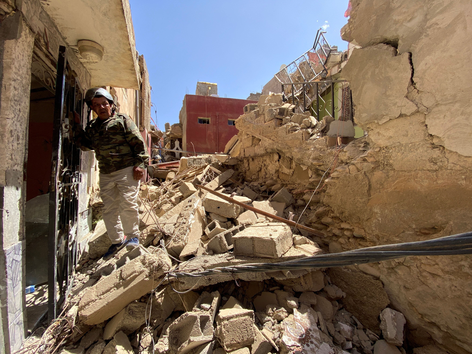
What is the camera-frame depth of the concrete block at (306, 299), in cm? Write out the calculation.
Opposite edges: (298, 298), (316, 298)
Actual size across the line of sight ≈ 20.1 cm
Apparent size = 316 − 298 = 18 px
Focal length ≈ 230 px
Distance from the camera = focal length × actual size / apparent size = 230 × 20.1 / 18 = 256.8 cm
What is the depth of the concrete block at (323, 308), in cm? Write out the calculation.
Opposite edges: (323, 297), (323, 319)
Actual size across the line of sight ≈ 24.1 cm
Apparent size = 319 − 297 = 22 px
Distance from the camera = focal length × actual size / apparent size = 230 × 24.1 / 22 = 252.0 cm
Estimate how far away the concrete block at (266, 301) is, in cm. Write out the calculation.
Opposite edges: (253, 302), (277, 302)
Actual size across the line of sight ≈ 27.8 cm
Apparent size = 277 − 253 = 24 px
Distance from the camera = focal length × actual size / apparent size = 230 × 27.8 / 24 = 266.4 cm
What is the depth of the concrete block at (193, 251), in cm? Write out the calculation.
Opposite edges: (179, 256), (203, 247)
Actual size across the line of sight ≈ 32.8 cm
Apparent size = √((203 − 179)² + (256 − 247)²) = 26 px
Distance from the camera = focal length × actual size / apparent size = 230 × 32.8 / 26 = 290.2 cm
